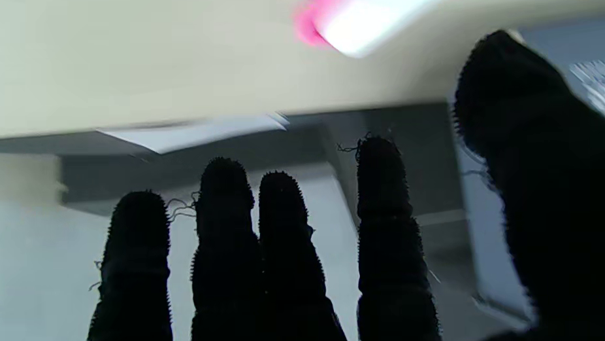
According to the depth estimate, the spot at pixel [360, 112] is 20 inches from the camera.
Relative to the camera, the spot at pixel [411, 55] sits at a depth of 12 inches.
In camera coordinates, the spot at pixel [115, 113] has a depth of 14 inches.
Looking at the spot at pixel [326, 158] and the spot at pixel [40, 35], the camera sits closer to the spot at pixel [40, 35].
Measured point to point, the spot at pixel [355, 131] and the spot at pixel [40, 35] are 15 inches apart.
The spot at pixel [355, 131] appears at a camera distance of 20 inches.
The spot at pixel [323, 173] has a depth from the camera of 20 inches.
